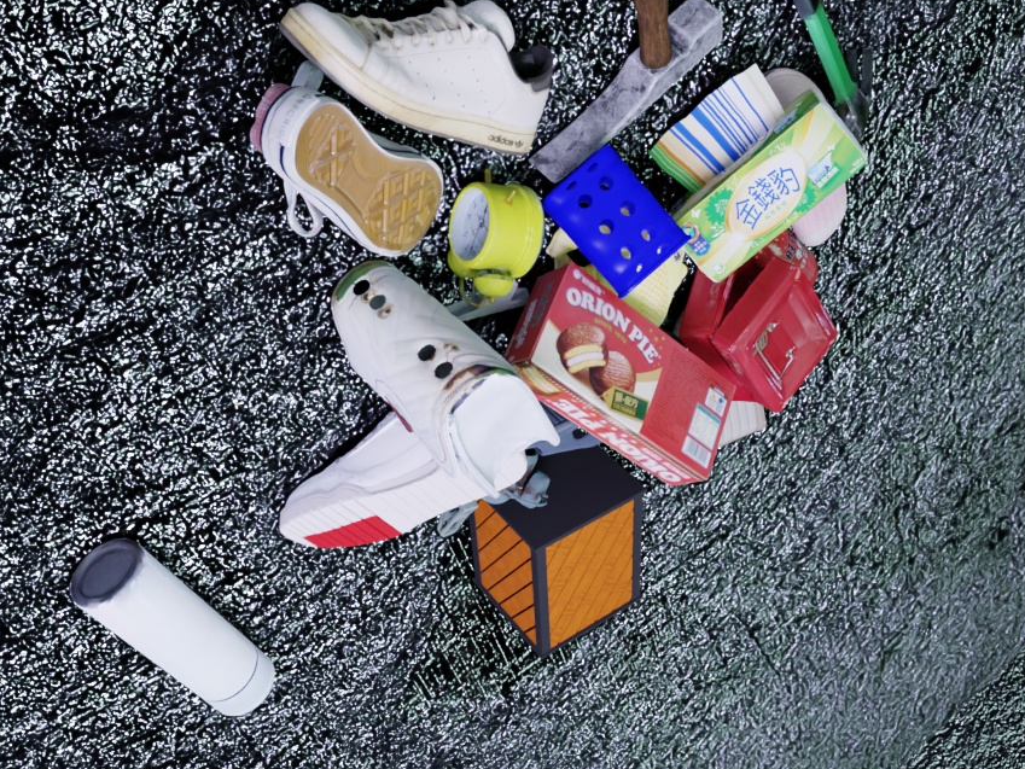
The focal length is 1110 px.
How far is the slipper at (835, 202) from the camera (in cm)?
120.6
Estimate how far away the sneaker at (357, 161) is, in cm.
84.2
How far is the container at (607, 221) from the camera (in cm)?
101.9
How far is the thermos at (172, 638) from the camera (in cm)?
99.2
